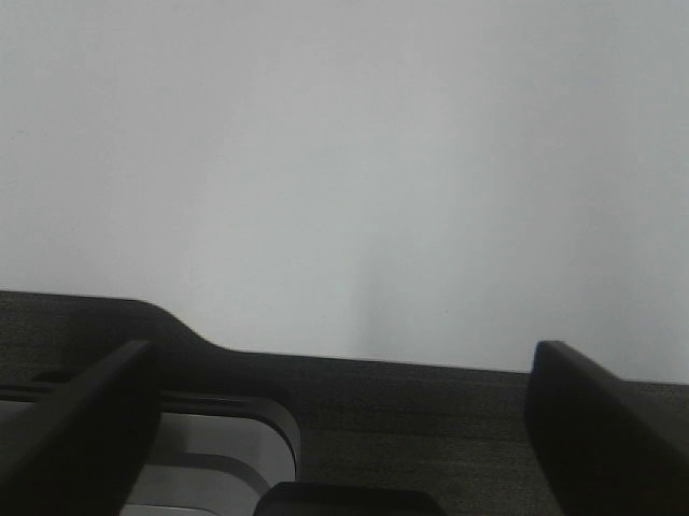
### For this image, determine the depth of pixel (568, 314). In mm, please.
303 mm.

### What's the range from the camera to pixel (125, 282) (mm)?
304 mm.

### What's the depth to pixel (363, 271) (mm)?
305 mm.

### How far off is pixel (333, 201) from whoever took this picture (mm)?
308 mm.

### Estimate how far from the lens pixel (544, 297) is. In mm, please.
304 mm.

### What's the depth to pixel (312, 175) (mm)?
309 mm.

